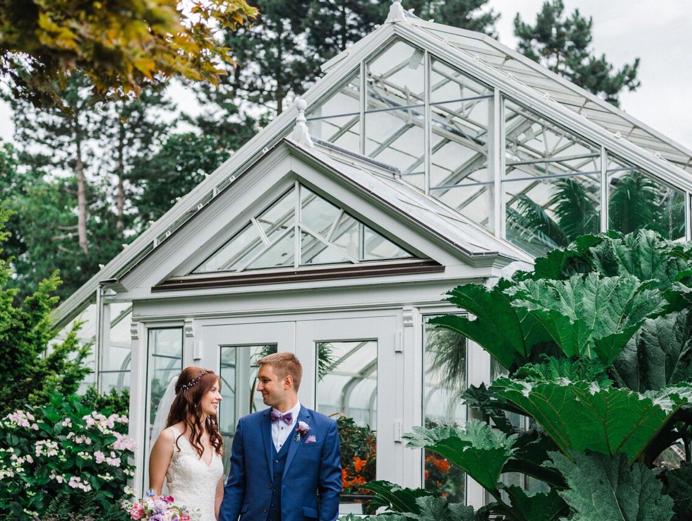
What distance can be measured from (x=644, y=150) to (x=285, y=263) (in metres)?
3.66

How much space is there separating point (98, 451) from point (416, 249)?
3149 mm

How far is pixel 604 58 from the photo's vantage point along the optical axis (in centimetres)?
2456

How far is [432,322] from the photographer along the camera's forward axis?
237 inches

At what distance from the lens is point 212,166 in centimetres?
2381

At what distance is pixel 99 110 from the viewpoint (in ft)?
88.3

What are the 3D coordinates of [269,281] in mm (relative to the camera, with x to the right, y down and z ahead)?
(-591, 164, 7859)

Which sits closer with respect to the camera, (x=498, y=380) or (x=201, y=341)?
(x=498, y=380)

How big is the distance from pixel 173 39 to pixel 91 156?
24.7 m

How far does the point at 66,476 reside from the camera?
8276 mm

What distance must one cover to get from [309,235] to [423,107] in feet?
10.4

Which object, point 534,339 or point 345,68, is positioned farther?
point 345,68

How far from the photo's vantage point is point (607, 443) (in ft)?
16.3

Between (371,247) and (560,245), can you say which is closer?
(371,247)

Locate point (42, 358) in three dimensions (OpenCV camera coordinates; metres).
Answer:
(-4.02, 1.30, 13.52)

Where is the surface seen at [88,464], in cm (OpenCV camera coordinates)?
(-211, 167, 833)

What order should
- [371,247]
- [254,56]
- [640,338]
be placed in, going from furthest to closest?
[254,56] → [371,247] → [640,338]

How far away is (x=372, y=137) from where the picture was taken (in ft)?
35.2

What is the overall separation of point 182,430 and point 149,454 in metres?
2.40

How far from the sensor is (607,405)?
4.75 metres

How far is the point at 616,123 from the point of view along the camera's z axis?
11.1m

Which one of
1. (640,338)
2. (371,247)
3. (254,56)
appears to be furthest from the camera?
(254,56)

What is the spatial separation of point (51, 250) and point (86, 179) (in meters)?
2.42
